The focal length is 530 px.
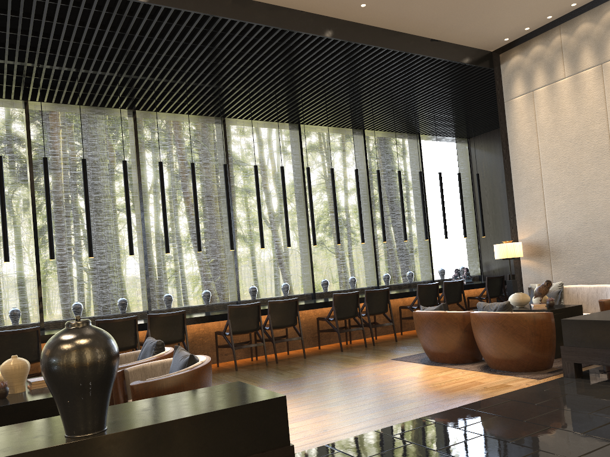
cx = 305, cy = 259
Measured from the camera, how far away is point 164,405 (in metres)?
2.61

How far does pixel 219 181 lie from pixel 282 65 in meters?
2.58

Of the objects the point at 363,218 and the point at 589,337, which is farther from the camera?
the point at 363,218

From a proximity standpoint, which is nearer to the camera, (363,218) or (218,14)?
(218,14)

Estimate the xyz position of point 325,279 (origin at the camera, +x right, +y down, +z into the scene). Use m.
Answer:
(0.39, 0.37, 9.90)

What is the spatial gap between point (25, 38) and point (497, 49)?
630 cm

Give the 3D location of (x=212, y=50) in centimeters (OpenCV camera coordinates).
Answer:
(-112, -254, 638)

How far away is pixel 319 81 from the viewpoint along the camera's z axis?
7.75 metres

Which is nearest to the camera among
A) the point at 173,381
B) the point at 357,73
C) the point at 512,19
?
the point at 173,381

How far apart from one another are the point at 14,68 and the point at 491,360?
6427mm

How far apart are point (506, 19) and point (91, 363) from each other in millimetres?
6804

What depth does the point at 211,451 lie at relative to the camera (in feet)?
7.81

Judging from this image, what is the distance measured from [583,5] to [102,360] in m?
7.17

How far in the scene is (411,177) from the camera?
1121cm

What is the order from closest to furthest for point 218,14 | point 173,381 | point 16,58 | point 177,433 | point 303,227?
point 177,433 → point 173,381 → point 218,14 → point 16,58 → point 303,227

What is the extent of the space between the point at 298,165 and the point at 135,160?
2.97m

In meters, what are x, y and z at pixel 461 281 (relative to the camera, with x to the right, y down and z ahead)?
(2.61, 0.37, 8.80)

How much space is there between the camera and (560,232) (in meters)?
7.08

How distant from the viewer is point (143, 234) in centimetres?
818

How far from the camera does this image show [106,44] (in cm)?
618

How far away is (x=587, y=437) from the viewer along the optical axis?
3.11 meters

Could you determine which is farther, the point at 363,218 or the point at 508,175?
the point at 363,218

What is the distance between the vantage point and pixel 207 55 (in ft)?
21.4
